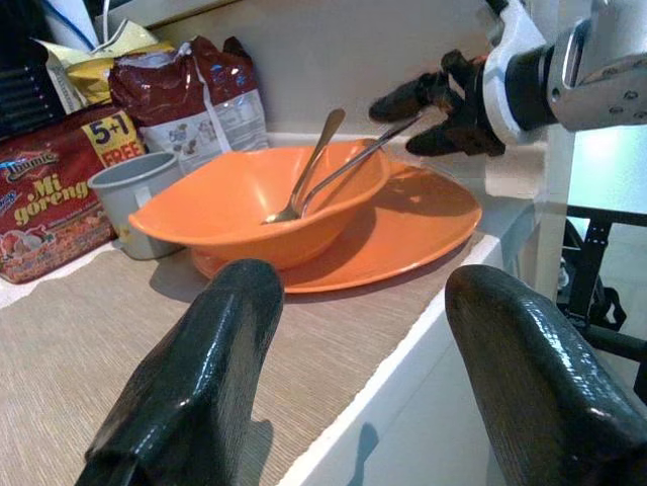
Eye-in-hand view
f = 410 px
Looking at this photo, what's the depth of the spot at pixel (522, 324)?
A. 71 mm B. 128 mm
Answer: A
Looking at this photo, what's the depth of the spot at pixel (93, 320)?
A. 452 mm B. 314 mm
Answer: B
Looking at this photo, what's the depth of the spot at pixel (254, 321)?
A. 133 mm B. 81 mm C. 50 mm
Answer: B
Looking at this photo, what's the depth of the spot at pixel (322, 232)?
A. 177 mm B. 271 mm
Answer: B
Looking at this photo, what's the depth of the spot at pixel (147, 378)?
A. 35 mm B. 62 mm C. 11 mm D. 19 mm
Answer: B
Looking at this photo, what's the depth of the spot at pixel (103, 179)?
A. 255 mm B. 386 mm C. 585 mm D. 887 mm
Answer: B
